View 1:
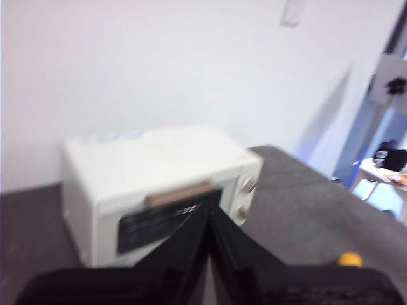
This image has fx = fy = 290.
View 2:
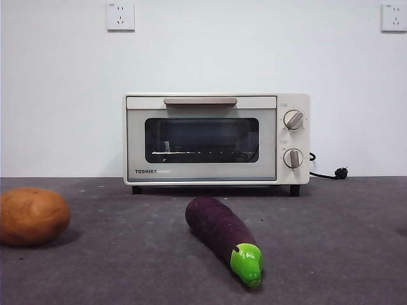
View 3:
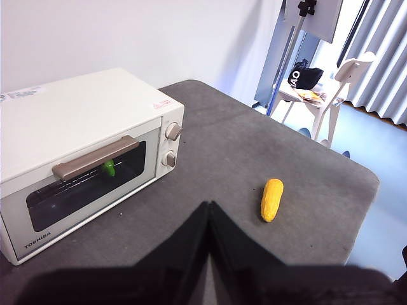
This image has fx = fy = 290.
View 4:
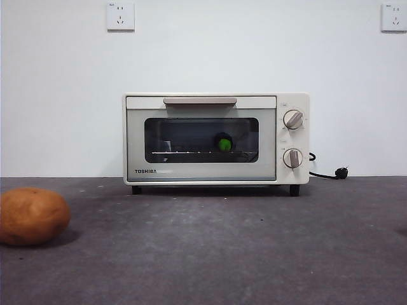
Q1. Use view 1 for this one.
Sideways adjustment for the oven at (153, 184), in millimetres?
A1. 92 millimeters left.

